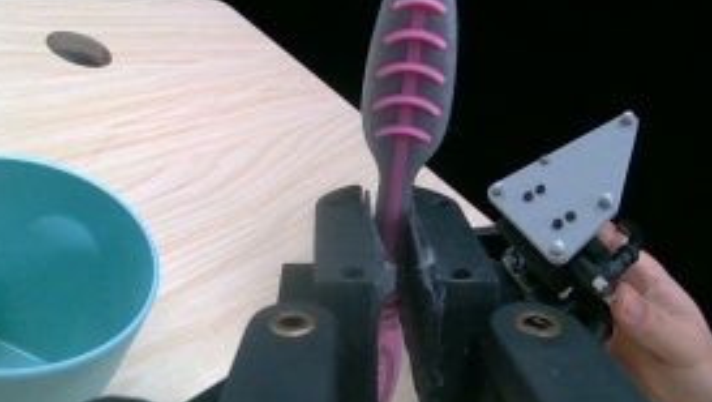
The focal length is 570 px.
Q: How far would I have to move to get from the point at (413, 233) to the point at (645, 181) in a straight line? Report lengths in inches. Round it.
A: 44 inches.
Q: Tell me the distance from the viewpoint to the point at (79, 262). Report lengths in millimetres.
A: 214 millimetres.
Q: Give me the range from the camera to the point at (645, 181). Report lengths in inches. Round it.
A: 42 inches.
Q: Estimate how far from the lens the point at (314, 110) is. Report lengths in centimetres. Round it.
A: 57 centimetres.
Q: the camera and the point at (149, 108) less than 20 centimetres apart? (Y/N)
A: N.
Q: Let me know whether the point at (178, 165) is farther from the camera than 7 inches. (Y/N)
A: Y.
